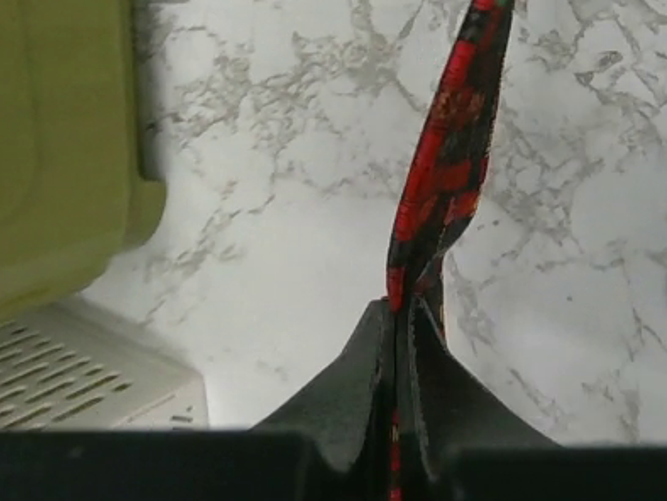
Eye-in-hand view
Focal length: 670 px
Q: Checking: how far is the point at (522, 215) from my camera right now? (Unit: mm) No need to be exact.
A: 193 millimeters.
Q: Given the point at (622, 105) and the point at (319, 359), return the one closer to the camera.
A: The point at (622, 105) is nearer.
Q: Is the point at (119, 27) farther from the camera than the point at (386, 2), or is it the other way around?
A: The farther one is the point at (119, 27).
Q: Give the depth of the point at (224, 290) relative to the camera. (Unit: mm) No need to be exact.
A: I'd say 298 millimeters.
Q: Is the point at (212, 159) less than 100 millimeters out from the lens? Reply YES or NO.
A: NO
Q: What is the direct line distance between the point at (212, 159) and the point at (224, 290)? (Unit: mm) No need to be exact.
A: I get 58 millimeters.
